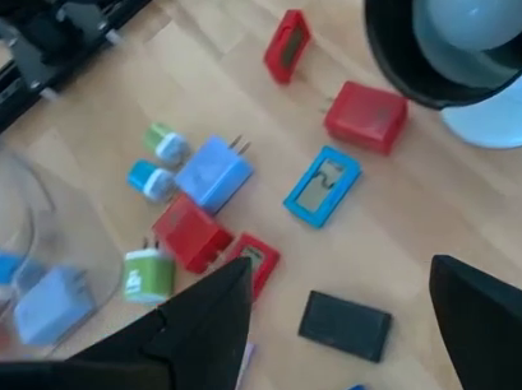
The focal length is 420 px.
### Suppose the gripper picks items starting from the bottom of the frame and working up. Which of the red block at [366, 115] or the blue block at [55, 306] does it pick first?
the blue block

### Rejecting the object shown lower in the frame, which of the red block at [366, 115] or the blue block at [55, 306] would be chosen?
the red block

### Seen from the camera, does reaching the blue block at [55, 306] from its right put the hand between the red block at [366, 115] and the blue block at [55, 306]?
yes

